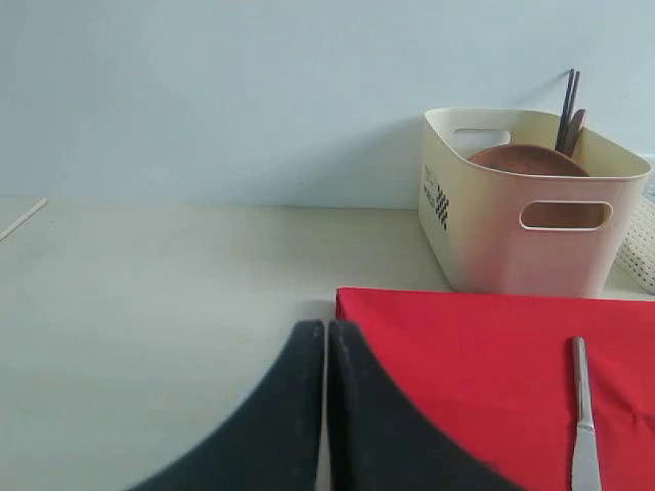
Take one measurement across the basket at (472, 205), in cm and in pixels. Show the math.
Actual span ≈ 23.6 cm
Opposite edges: (420, 197), (632, 208)
Span in the image = √((632 - 420)² + (208 - 197)²) = 212 px
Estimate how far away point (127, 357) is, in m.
0.42
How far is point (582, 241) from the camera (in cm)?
45.8
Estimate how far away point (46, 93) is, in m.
0.63
